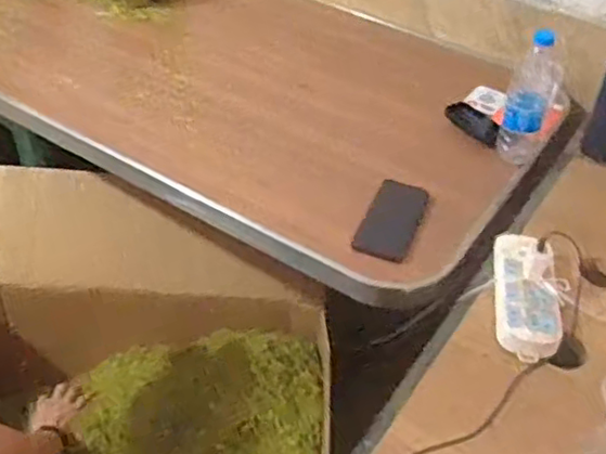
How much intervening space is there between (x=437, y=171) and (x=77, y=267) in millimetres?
732

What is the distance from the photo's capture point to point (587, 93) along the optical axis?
4.421ft

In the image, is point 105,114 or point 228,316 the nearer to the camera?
point 105,114

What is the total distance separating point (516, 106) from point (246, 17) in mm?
652

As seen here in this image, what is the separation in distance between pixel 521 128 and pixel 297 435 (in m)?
0.64

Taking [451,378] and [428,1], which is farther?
[428,1]

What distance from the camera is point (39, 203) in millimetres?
1370

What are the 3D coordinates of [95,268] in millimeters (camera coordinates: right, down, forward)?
(-402, 78, 1412)

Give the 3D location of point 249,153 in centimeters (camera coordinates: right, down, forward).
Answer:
(-8.8, -12.6, 118.3)

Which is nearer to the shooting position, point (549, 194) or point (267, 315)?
point (549, 194)

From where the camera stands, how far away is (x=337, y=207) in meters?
1.06

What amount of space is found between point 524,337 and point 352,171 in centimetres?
44.9

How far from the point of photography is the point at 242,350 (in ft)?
4.22

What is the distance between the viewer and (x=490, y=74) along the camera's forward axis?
136.3cm

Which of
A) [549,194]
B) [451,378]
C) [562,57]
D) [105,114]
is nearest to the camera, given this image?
[451,378]

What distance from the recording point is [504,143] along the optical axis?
3.782 ft

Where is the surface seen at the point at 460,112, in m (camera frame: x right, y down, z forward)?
(0.282, -0.206, 1.211)

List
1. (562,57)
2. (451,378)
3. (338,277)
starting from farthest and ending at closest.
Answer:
(562,57), (338,277), (451,378)

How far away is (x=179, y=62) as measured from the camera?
135.1cm

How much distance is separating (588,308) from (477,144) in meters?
0.40

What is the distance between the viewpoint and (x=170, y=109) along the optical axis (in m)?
1.26

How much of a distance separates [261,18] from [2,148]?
828 mm

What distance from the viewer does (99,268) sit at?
1.41m
